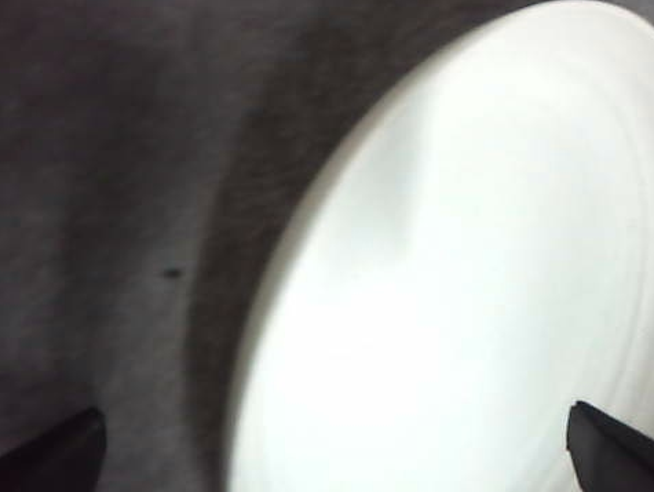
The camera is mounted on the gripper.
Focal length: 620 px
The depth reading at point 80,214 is 0.122 m.
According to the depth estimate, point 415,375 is 0.184 m from the camera.
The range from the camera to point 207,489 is 0.152 m.
